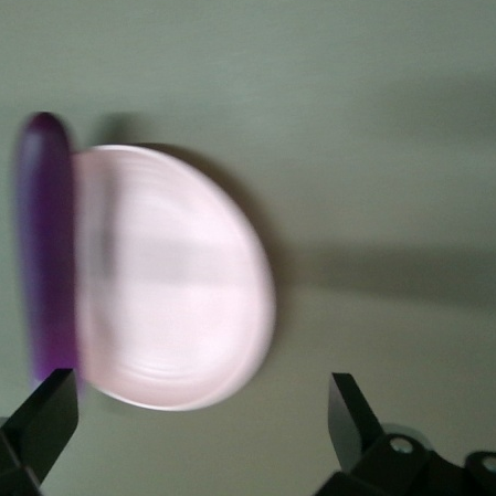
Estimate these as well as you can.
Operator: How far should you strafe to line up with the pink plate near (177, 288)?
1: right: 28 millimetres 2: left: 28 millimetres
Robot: 2: left: 28 millimetres
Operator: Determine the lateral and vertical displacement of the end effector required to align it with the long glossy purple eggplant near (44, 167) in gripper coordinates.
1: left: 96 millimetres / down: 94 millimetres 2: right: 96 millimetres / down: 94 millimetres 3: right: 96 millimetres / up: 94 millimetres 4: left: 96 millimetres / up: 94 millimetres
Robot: 4: left: 96 millimetres / up: 94 millimetres
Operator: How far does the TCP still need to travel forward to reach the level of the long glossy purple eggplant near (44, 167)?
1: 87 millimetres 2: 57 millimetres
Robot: 1: 87 millimetres
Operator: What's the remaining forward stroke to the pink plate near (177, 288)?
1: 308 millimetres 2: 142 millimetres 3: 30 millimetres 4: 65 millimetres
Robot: 2: 142 millimetres
